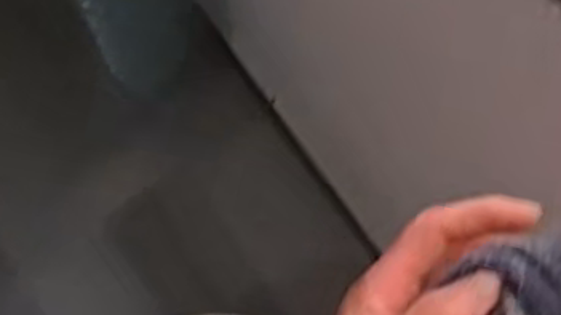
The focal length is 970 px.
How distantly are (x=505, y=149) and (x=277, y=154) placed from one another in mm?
391

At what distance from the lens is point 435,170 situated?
164.5 cm

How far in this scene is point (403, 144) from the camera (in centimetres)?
164.0

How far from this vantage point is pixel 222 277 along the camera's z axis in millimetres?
1679

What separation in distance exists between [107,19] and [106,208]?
404mm

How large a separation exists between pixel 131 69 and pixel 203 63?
0.144 m

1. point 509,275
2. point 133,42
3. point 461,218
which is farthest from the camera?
point 133,42

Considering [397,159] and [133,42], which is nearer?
[133,42]

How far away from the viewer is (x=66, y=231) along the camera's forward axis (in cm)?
159.7

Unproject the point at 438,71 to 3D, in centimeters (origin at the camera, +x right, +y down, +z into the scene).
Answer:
(26.0, -14.2, 158.5)

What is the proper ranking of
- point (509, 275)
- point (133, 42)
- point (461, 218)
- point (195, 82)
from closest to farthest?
1. point (509, 275)
2. point (461, 218)
3. point (133, 42)
4. point (195, 82)

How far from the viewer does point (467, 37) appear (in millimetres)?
1569

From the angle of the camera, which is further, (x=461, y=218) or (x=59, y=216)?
(x=59, y=216)

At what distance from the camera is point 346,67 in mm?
1567

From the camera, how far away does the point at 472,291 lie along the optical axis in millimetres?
367

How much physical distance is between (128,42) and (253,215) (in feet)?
1.337

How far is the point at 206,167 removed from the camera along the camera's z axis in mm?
1609

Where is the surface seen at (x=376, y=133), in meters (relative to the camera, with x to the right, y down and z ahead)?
(0.161, -0.040, 1.623)

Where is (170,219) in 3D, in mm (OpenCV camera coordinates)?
(-182, 104, 1631)

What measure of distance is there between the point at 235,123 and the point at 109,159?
0.208 metres

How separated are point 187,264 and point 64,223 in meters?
0.217

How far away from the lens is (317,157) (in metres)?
1.621

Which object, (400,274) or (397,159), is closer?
(400,274)
